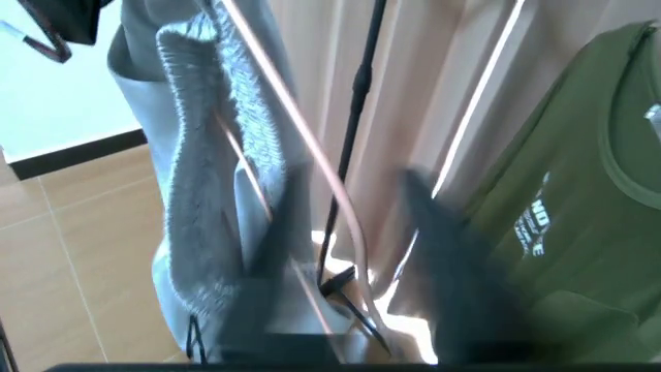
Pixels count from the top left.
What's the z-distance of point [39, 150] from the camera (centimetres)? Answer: about 170.5 cm
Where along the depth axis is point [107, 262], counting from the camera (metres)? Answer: about 1.246 m
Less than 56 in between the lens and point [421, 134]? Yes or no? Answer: yes
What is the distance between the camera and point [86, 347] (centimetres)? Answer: about 101.2 cm
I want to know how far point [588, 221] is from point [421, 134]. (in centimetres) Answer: about 42.7 cm
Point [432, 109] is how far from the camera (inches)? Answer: about 27.3 in
